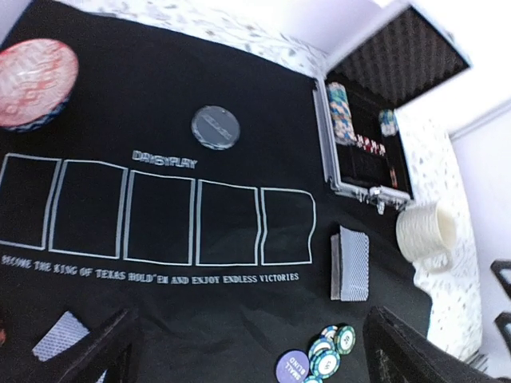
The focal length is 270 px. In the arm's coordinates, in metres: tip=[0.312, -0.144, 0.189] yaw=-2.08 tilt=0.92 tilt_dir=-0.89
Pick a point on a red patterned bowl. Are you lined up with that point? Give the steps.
Red patterned bowl: pixel (32, 84)
Going straight down, the gripper lands at: (173, 303)
Error right in the image ≈ -0.186 m
Error up in the image ≈ 0.186 m
Image right, in the arm's axes = (cos(yaw), sin(yaw)) = (cos(-2.08), sin(-2.08)) = (-0.487, -0.873)
Image up, in the arm's axes = (-sin(yaw), cos(yaw)) = (0.873, -0.487)
Move = error right · image right + error up · image up = -0.186 · (-0.487, -0.873) + 0.186 · (0.873, -0.487) = (0.253, 0.072) m
Goal = tip + move = (0.312, -0.144) + (0.253, 0.072) = (0.565, -0.072) m
Distance to move = √(0.253² + 0.072²) = 0.263 m
Lined up (within 0.02 m)? 0.263 ≥ 0.02, so no
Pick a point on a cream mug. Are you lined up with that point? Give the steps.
Cream mug: pixel (427, 230)
Going straight down, the gripper lands at: (173, 303)
Error right in the image ≈ 0.365 m
Error up in the image ≈ 0.091 m
Image right, in the arm's axes = (cos(yaw), sin(yaw)) = (cos(-2.08), sin(-2.08)) = (-0.487, -0.873)
Image up, in the arm's axes = (-sin(yaw), cos(yaw)) = (0.873, -0.487)
Move = error right · image right + error up · image up = 0.365 · (-0.487, -0.873) + 0.091 · (0.873, -0.487) = (-0.098, -0.363) m
Goal = tip + move = (0.312, -0.144) + (-0.098, -0.363) = (0.214, -0.507) m
Distance to move = √((-0.098)² + (-0.363)²) = 0.376 m
Lined up (within 0.02 m)? 0.376 ≥ 0.02, so no
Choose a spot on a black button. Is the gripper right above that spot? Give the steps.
Black button: pixel (215, 127)
Going straight down, the gripper lands at: (173, 303)
Error right in the image ≈ 0.032 m
Error up in the image ≈ 0.209 m
Image right, in the arm's axes = (cos(yaw), sin(yaw)) = (cos(-2.08), sin(-2.08)) = (-0.487, -0.873)
Image up, in the arm's axes = (-sin(yaw), cos(yaw)) = (0.873, -0.487)
Move = error right · image right + error up · image up = 0.032 · (-0.487, -0.873) + 0.209 · (0.873, -0.487) = (0.167, -0.130) m
Goal = tip + move = (0.312, -0.144) + (0.167, -0.130) = (0.479, -0.274) m
Distance to move = √(0.167² + (-0.130)²) = 0.212 m
Lined up (within 0.02 m)? 0.212 ≥ 0.02, so no
